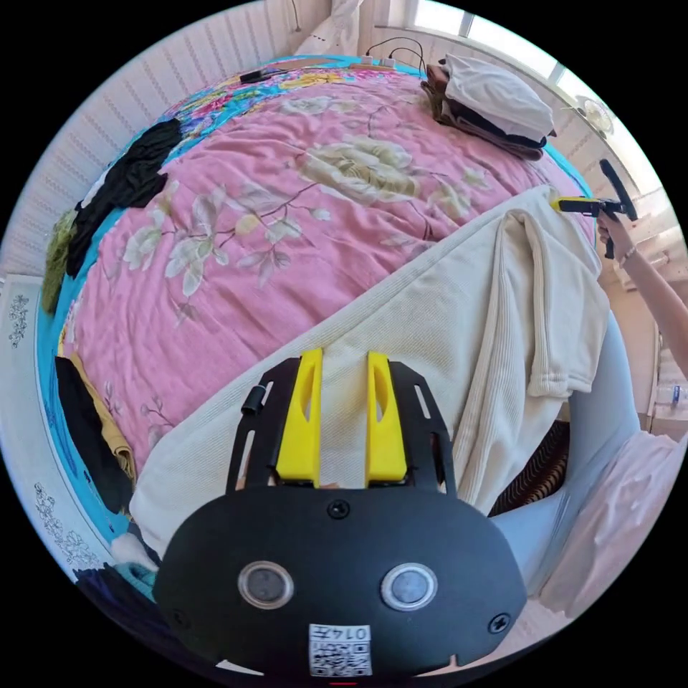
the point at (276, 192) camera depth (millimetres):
232
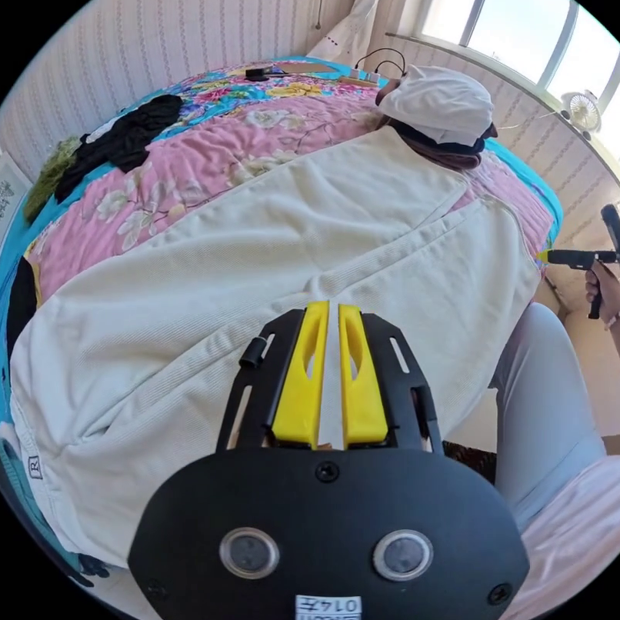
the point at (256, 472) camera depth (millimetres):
48
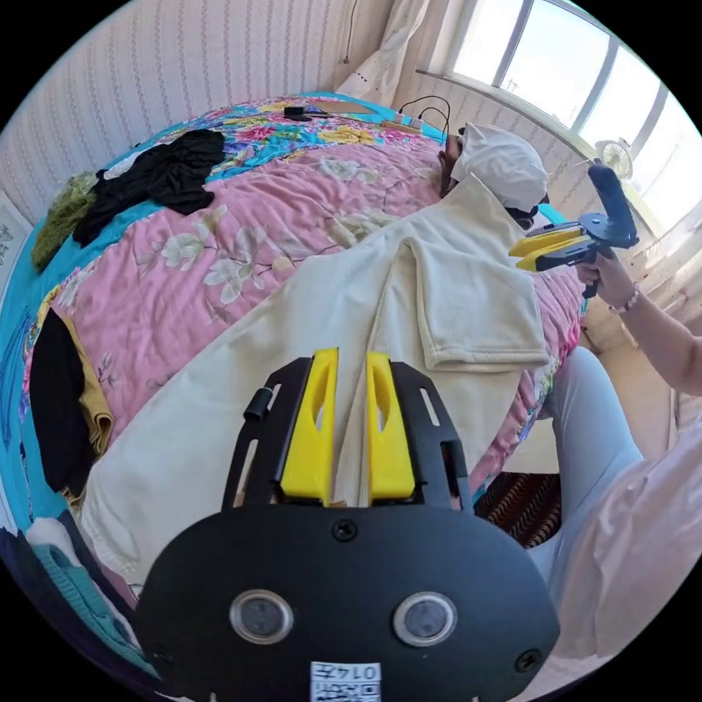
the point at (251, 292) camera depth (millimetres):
360
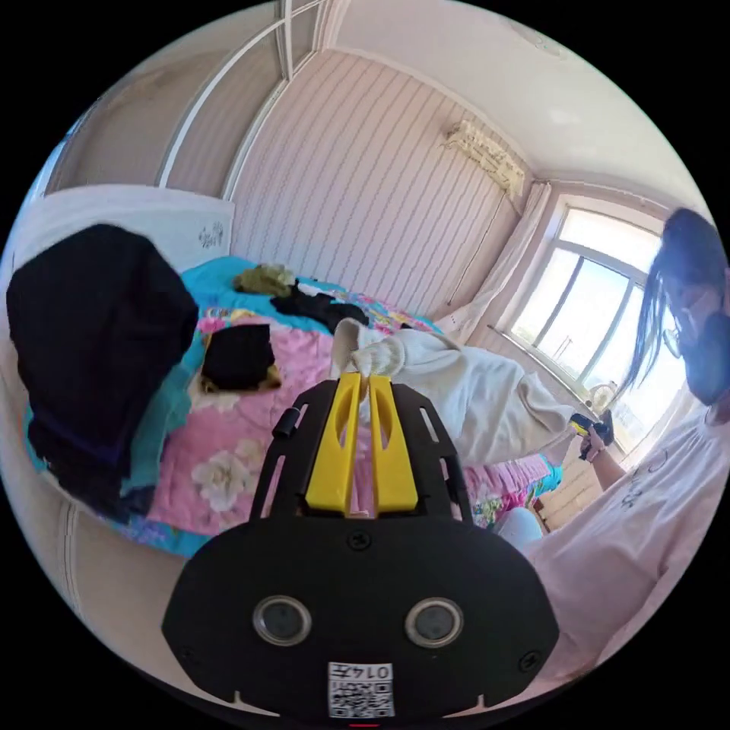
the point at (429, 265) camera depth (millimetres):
2220
